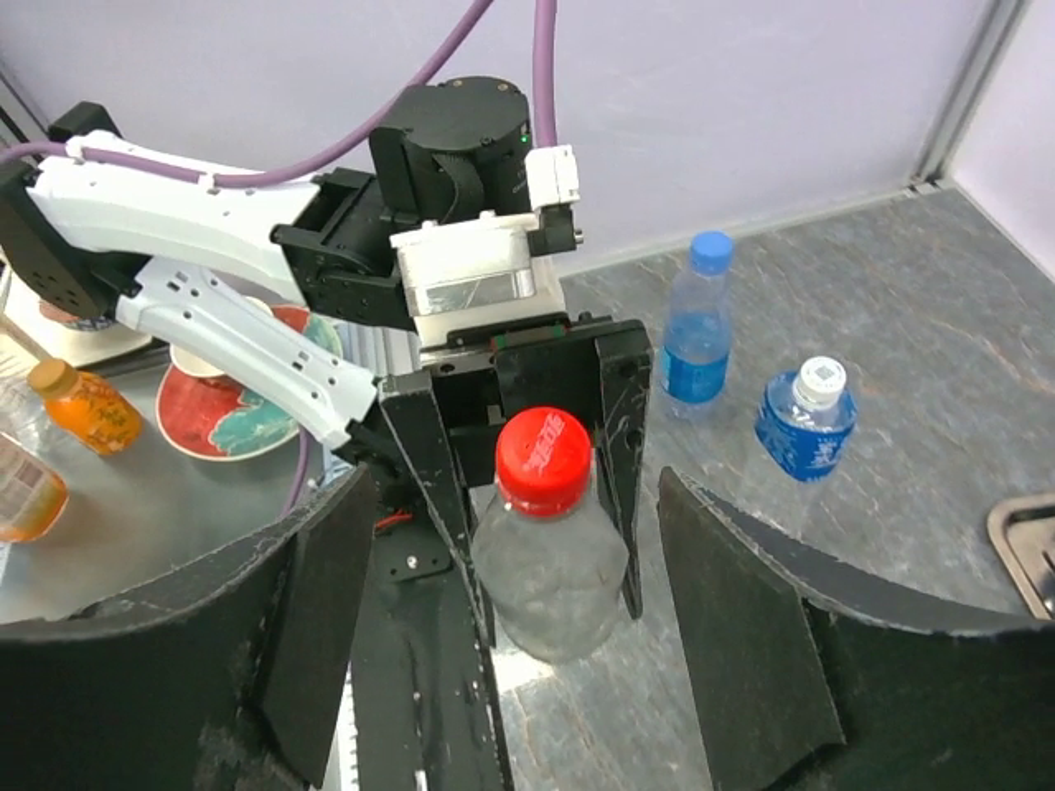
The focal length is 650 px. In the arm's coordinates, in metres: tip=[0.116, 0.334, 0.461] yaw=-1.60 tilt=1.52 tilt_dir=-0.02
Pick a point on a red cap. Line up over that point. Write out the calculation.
Red cap: at (544, 452)
Spot straight below the gripper: (580, 770)
Error right in the picture ≈ 0.005 m, after correcting for the viewing angle (in raw pixels, the point is left of the landing spot)
Error up in the picture ≈ 0.031 m
Picture right, in the arm's axes = (cos(yaw), sin(yaw)) = (cos(-1.60), sin(-1.60)) = (-0.029, -1.000)
Picture up, in the arm's axes = (-sin(yaw), cos(yaw)) = (1.000, -0.029)
Move = error right * picture right + error up * picture up = 0.005 * (-0.029, -1.000) + 0.031 * (1.000, -0.029) = (0.031, -0.006) m
Goal = tip + move = (0.116, 0.334) + (0.031, -0.006) = (0.147, 0.328) m
Length of the move = sqrt(0.031^2 + (-0.006)^2) = 0.032 m
Lined up before the move (within 0.02 m)? 0.032 >= 0.02, so no
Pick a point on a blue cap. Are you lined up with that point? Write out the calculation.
Blue cap: at (712, 248)
Spot straight below the gripper: (580, 770)
Error right in the picture ≈ 0.131 m
Error up in the picture ≈ 0.324 m
Picture right, in the arm's axes = (cos(yaw), sin(yaw)) = (cos(-1.60), sin(-1.60)) = (-0.029, -1.000)
Picture up, in the arm's axes = (-sin(yaw), cos(yaw)) = (1.000, -0.029)
Move = error right * picture right + error up * picture up = 0.131 * (-0.029, -1.000) + 0.324 * (1.000, -0.029) = (0.320, -0.140) m
Goal = tip + move = (0.116, 0.334) + (0.320, -0.140) = (0.436, 0.194) m
Length of the move = sqrt(0.320^2 + (-0.140)^2) = 0.349 m
Lined up (within 0.02 m)? 0.349 >= 0.02, so no
